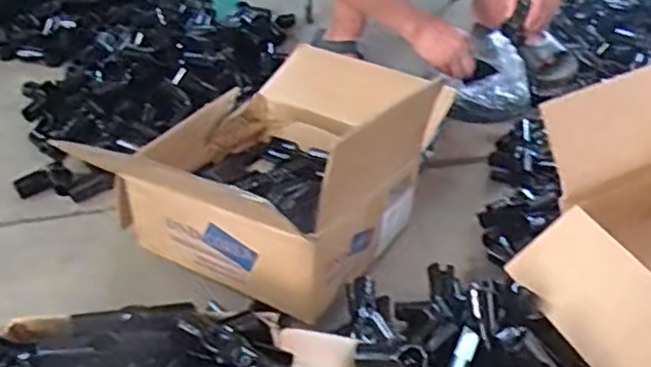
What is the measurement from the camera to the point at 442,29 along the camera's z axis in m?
1.265

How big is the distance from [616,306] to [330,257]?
35.8 cm

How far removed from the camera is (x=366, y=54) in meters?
1.422

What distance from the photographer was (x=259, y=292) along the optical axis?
0.931m

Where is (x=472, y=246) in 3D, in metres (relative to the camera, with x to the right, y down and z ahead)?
(0.233, 0.099, 1.090)

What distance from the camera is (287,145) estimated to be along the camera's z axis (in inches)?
48.04

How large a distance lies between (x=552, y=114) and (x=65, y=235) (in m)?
0.762

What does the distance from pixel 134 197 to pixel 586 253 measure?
0.608 meters

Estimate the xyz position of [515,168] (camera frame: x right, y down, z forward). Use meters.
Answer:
(0.325, -0.026, 1.165)

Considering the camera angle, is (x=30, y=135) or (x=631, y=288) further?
(x=30, y=135)

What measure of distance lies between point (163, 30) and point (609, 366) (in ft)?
3.009

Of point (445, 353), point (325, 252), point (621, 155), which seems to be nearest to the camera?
point (445, 353)

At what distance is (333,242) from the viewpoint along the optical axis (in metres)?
0.870

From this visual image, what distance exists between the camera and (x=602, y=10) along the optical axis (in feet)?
4.937

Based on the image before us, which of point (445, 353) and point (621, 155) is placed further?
point (621, 155)

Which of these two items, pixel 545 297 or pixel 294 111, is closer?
pixel 545 297

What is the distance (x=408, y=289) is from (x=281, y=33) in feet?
2.406

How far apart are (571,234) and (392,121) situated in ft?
0.928

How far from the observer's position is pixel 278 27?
152.9 cm

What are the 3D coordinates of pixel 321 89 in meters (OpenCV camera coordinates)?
(-0.006, -0.166, 1.205)

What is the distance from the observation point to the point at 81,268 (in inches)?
42.13

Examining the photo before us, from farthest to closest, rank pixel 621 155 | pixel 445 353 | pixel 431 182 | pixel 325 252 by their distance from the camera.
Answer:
pixel 431 182 > pixel 621 155 > pixel 325 252 > pixel 445 353

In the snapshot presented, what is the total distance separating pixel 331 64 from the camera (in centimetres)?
120.0
